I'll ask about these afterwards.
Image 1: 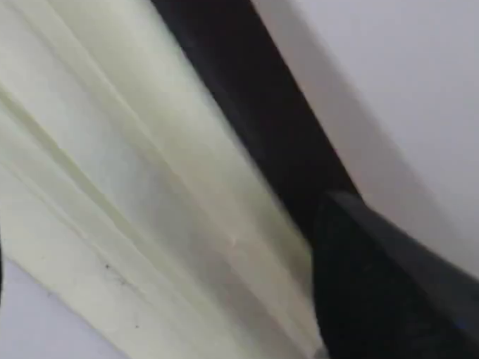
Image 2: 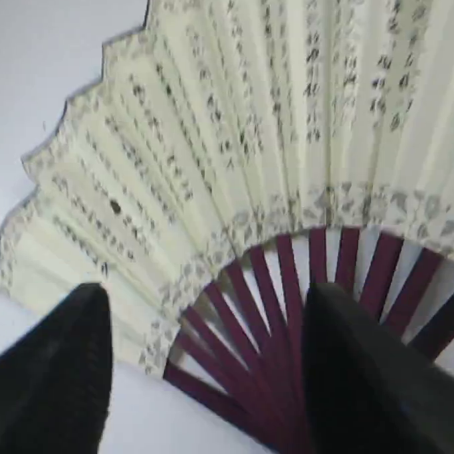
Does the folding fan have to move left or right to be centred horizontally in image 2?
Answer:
Left.
